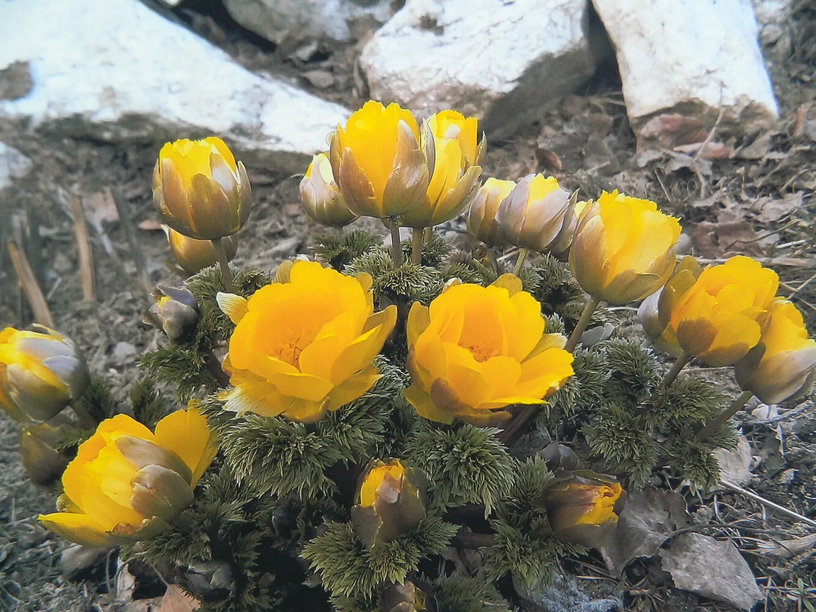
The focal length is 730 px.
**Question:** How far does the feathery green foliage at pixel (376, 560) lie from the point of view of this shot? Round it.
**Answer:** 6 in

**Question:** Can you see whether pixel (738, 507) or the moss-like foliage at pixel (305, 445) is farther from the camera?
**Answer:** pixel (738, 507)

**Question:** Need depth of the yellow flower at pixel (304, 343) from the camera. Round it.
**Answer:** 6 in

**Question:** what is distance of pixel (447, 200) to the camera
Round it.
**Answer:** 7 in

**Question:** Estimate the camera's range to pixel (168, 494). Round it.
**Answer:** 6 in

